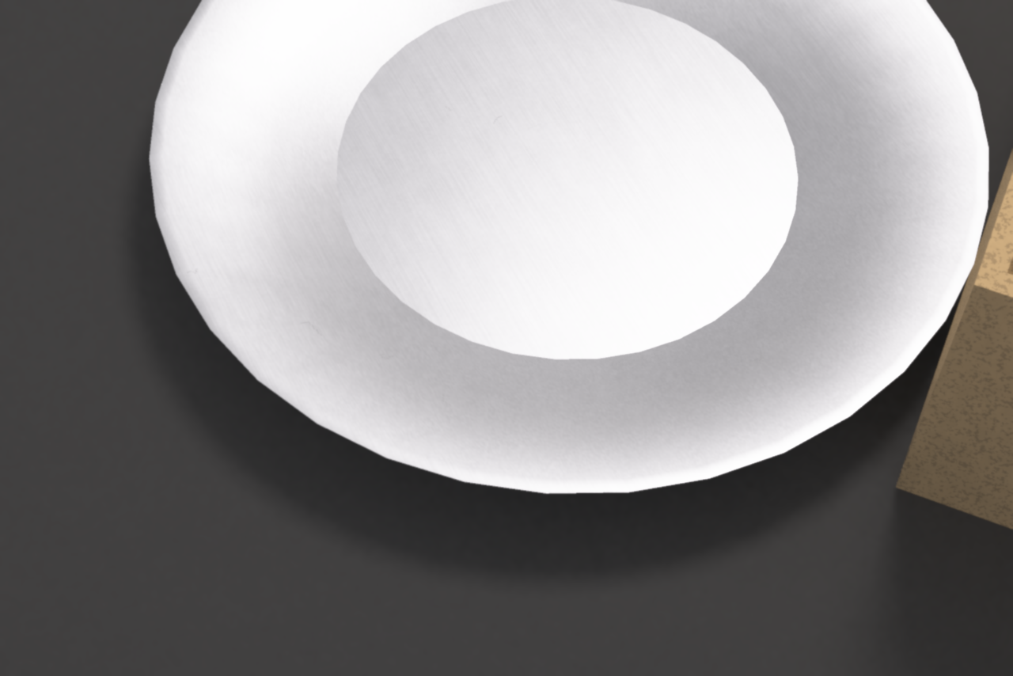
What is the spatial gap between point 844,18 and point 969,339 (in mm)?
130

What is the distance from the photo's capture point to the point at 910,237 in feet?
1.32

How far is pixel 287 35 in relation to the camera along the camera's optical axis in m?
0.44

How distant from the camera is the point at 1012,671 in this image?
36.3 centimetres

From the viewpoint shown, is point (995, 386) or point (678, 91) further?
point (678, 91)

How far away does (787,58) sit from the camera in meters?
0.44

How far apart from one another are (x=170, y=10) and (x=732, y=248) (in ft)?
0.51

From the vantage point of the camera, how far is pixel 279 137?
16.71 inches

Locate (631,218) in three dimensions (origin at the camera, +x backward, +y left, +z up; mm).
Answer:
(-419, -29, 27)

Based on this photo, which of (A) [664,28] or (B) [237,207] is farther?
(A) [664,28]

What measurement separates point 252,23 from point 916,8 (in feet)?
0.52

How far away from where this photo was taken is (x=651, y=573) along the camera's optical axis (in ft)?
1.23

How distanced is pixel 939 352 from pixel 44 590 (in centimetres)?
19.8

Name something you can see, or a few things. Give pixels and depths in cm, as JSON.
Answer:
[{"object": "plate", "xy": [570, 221], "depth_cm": 41.9}]

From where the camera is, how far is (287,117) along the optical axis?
0.43m

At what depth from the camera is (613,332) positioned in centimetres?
40.2

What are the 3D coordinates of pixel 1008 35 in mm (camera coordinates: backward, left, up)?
(-456, -125, 76)

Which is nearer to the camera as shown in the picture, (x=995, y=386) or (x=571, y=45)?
(x=995, y=386)
